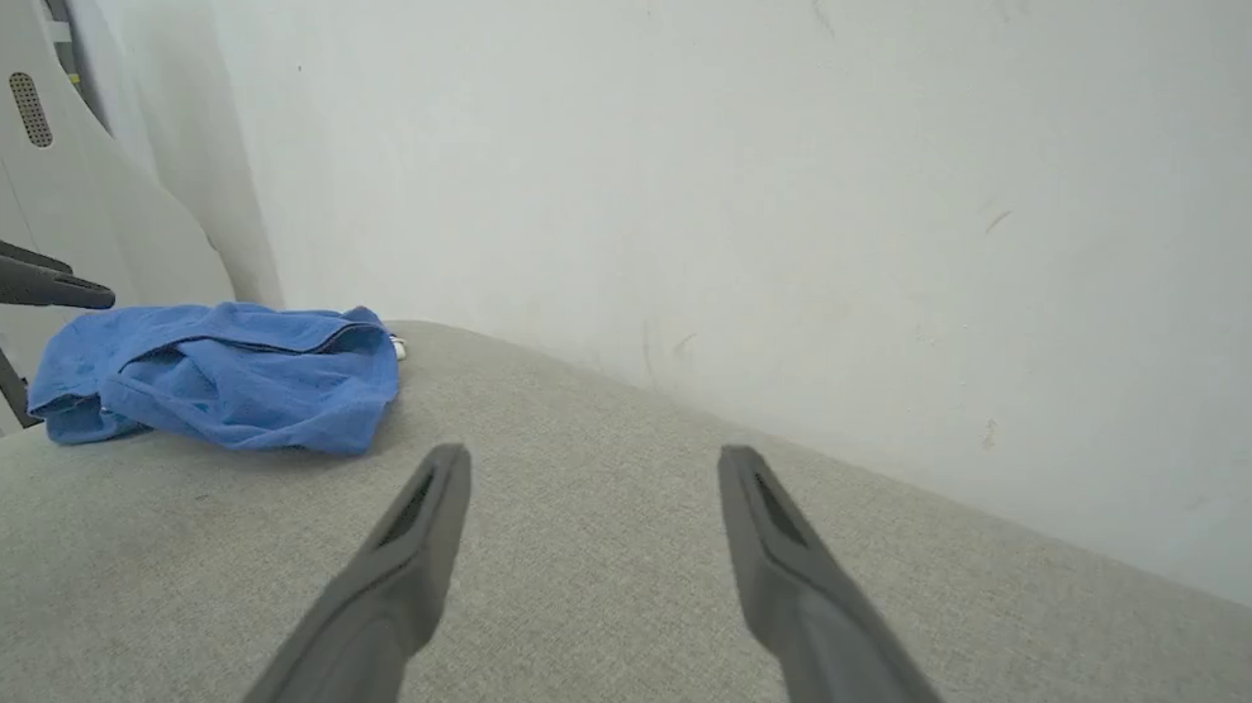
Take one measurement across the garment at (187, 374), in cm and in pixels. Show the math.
Real size ≈ 20.7 cm
Edge pixels: (38, 369), (397, 382)
Size in pixels = √((397 − 38)² + (382 − 369)²) = 359 px
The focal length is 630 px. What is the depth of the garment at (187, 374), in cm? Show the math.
Distance = focal length × real size / size in pixels = 630 × 20.7 / 359 = 36.3 cm
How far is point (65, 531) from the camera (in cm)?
27.9
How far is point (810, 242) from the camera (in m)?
0.414
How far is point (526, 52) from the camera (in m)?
0.514
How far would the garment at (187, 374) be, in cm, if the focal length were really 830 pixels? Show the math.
Distance = focal length × real size / size in pixels = 830 × 20.7 / 359 = 47.9 cm
